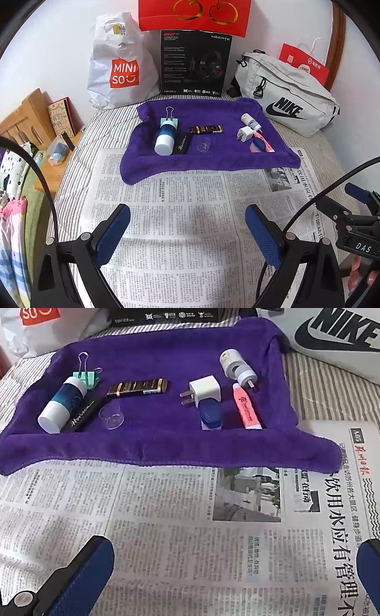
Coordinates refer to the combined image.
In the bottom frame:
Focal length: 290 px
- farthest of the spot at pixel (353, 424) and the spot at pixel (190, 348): The spot at pixel (190, 348)
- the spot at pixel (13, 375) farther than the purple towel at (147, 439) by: 21.1cm
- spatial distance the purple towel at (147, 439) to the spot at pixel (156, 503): 6.0cm
